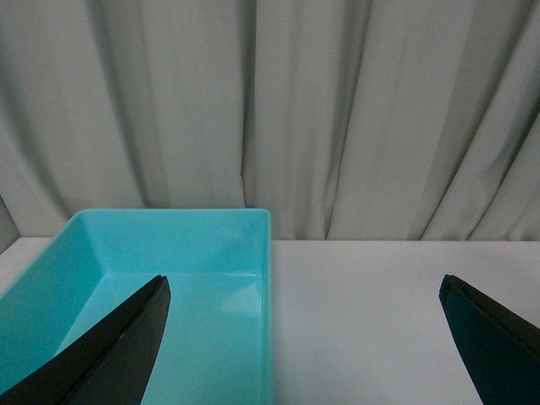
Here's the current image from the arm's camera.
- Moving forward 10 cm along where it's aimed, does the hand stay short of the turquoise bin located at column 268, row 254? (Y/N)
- Y
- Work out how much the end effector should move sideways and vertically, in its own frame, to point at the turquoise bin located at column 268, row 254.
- left: 1.0 cm, down: 15.0 cm
